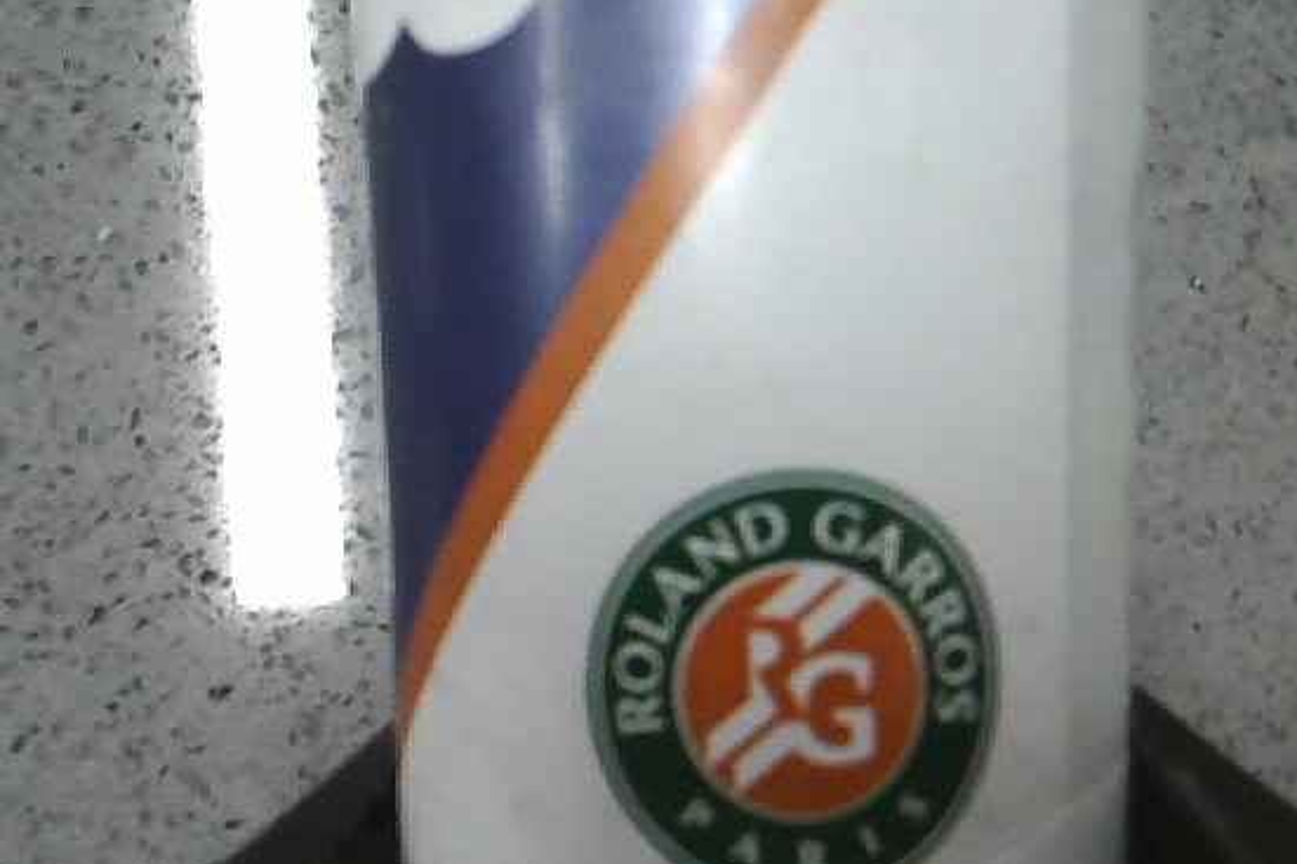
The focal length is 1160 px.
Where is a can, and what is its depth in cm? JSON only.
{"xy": [749, 201], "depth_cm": 7.8}
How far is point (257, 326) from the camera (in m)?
0.177
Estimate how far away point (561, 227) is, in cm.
7.9
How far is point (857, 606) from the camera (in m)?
0.081
